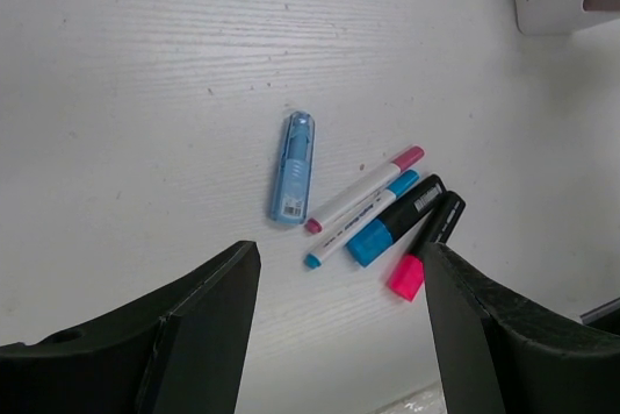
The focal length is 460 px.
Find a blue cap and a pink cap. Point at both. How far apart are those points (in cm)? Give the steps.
Blue cap: pixel (404, 183), depth: about 38.6 cm
Pink cap: pixel (406, 279), depth: about 38.6 cm
Offset in the image plane: about 8.2 cm
Depth offset = 38.6 - 38.6 = 0.0 cm
Total distance = sqrt(offset in the image plane^2 + depth offset^2) = sqrt(8.2^2 + 0.0^2) = 8.2 cm
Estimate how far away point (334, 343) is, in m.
0.369
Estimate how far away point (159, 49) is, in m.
0.301
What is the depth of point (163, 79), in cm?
30.3
